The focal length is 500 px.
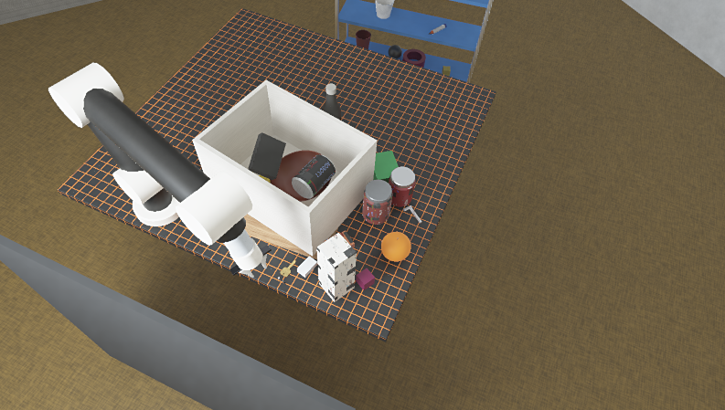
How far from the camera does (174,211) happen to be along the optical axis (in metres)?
1.450

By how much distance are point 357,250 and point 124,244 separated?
4.953ft

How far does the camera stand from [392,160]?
1568 mm

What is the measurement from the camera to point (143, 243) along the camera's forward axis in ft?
8.012

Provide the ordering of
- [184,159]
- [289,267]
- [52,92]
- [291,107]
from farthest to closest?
1. [291,107]
2. [289,267]
3. [52,92]
4. [184,159]

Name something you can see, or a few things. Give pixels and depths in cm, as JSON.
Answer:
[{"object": "box", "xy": [267, 156], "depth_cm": 141.7}, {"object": "jar", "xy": [401, 185], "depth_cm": 144.7}, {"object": "can", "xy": [314, 176], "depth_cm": 134.6}]

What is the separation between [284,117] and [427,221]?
544 millimetres

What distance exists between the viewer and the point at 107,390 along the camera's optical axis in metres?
2.047

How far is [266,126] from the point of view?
5.299ft

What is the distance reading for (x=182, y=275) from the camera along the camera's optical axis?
7.723 feet

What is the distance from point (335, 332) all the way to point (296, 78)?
1.106 meters

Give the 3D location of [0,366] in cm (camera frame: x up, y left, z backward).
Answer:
(-67.0, 150.0, -208.2)

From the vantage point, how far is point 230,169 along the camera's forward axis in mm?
1345

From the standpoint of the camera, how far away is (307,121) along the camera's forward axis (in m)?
1.508

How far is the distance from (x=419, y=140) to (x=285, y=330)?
3.527 feet

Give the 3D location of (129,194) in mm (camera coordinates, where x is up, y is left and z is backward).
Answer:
(30, 635, -1375)

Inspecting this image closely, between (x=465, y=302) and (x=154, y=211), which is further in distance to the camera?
(x=465, y=302)

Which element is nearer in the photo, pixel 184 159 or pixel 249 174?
pixel 184 159
